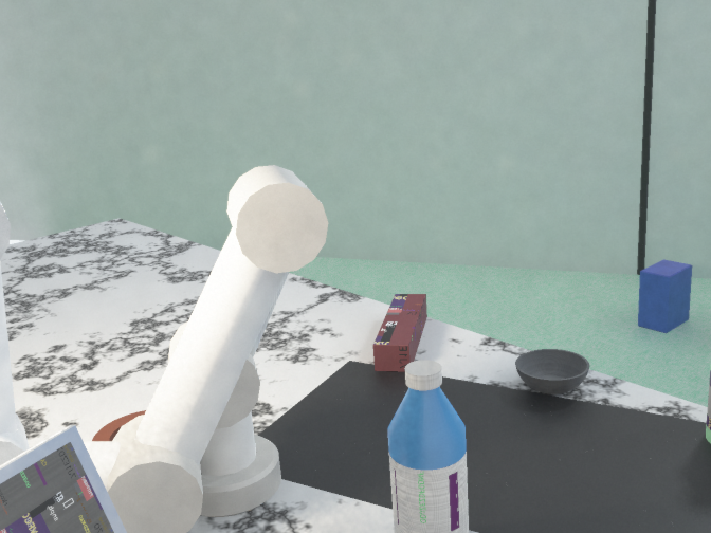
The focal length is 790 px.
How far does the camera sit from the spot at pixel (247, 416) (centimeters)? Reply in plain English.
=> From the lens, the spot at pixel (247, 416) is about 76.6 cm away.
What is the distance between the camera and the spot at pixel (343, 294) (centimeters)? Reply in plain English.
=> Looking through the camera, the spot at pixel (343, 294) is about 136.8 cm away.
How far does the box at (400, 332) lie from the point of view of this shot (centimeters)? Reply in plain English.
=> In camera coordinates, the box at (400, 332) has a depth of 109.2 cm.
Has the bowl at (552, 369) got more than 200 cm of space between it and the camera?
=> Nope.
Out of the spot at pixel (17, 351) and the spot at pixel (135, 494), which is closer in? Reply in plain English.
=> Between the spot at pixel (17, 351) and the spot at pixel (135, 494), the lens is nearest to the spot at pixel (135, 494).
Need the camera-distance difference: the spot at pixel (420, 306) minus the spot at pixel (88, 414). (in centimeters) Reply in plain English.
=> The depth of the spot at pixel (420, 306) exceeds that of the spot at pixel (88, 414) by 16.5 cm.
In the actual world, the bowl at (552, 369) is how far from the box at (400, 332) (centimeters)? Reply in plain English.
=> A straight line from the bowl at (552, 369) to the box at (400, 332) would be 20.8 cm long.
